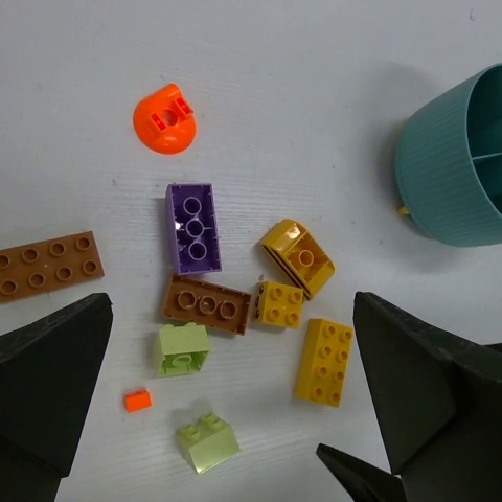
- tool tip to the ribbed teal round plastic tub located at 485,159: 12 in
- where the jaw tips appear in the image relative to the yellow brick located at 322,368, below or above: above
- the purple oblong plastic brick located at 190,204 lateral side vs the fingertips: left
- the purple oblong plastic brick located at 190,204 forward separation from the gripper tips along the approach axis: 5 in
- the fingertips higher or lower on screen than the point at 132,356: higher
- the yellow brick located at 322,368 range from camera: 12 in
